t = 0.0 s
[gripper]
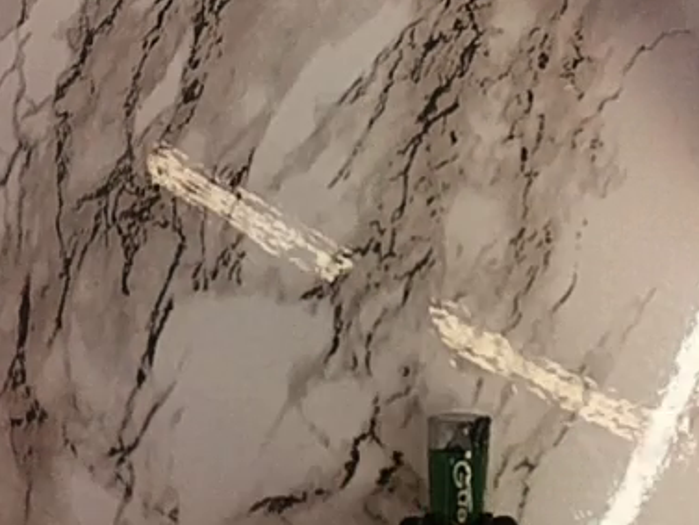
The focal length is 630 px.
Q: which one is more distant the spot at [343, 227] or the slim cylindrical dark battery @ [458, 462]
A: The spot at [343, 227]
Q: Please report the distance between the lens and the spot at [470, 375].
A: Approximately 107 mm
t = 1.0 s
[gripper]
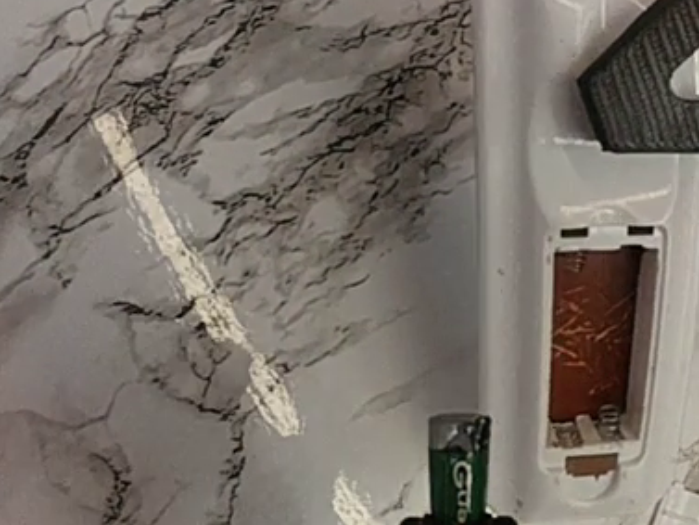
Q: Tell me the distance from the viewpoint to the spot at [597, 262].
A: Approximately 121 mm
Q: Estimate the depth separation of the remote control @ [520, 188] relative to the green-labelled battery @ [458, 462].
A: Approximately 23 mm
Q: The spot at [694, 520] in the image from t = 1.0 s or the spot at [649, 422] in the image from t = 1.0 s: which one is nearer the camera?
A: The spot at [649, 422] in the image from t = 1.0 s
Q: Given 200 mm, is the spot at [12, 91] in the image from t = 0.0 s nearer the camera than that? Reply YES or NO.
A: YES
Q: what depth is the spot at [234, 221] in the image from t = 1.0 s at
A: Approximately 174 mm
